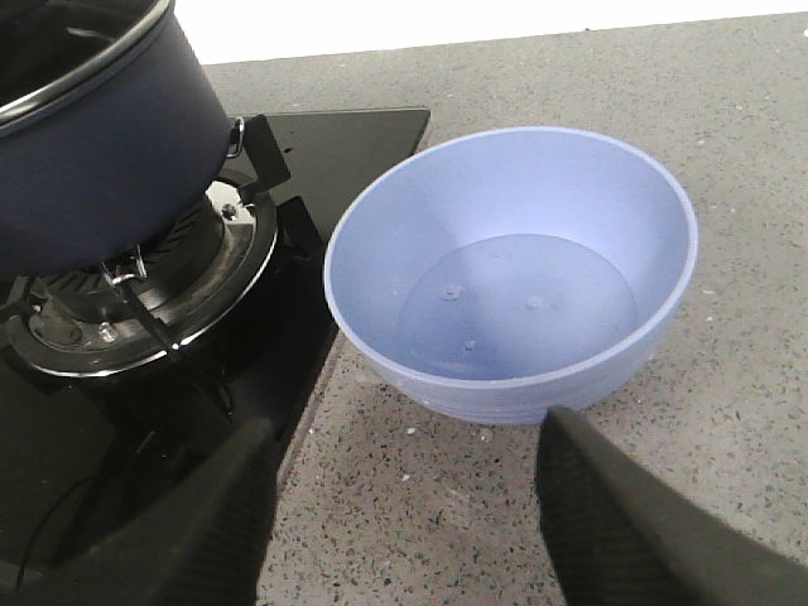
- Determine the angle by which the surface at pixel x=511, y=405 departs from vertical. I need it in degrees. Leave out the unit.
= 10
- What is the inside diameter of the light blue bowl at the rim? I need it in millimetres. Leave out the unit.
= 142
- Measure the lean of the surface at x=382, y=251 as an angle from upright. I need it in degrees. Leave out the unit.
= 15
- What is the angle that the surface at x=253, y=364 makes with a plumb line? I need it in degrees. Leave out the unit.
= 90
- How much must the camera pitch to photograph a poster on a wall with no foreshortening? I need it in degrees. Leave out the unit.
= 47
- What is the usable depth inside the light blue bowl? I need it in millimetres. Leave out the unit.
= 64
